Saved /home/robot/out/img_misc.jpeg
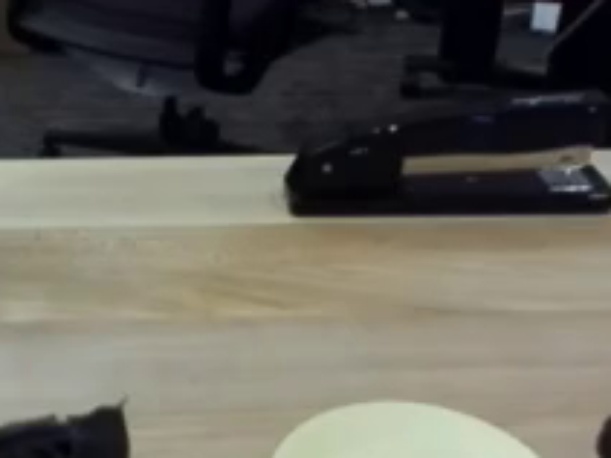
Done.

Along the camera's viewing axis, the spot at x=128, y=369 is 47.5 centimeters out.
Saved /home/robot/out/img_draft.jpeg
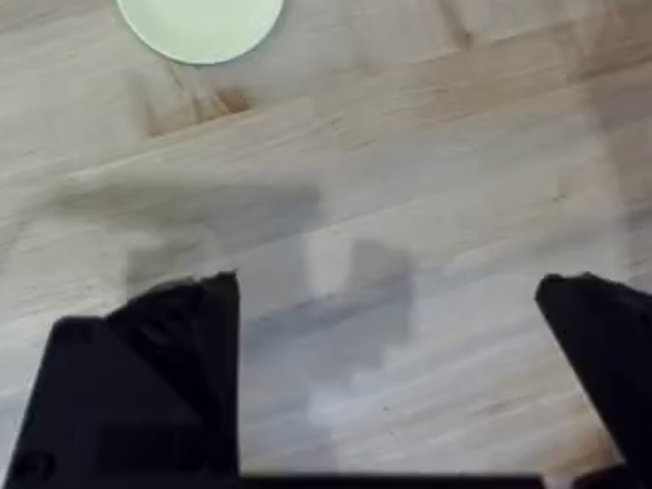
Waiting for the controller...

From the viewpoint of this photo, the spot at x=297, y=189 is 46.0 centimeters away.
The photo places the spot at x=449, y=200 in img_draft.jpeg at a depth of 48.5 centimeters.
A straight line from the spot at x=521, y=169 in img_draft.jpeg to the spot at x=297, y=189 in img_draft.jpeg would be 16.2 centimeters long.
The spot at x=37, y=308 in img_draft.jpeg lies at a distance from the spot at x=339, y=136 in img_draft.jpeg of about 23.5 centimeters.
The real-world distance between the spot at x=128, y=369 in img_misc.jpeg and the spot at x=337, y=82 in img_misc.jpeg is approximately 267.3 centimeters.
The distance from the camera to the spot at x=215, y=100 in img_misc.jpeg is 295.7 centimeters.
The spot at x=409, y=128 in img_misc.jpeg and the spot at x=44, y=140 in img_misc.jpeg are 206.0 centimeters apart.
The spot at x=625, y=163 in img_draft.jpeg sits 51.5 centimeters from the camera.
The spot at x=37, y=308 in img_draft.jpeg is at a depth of 42.0 centimeters.
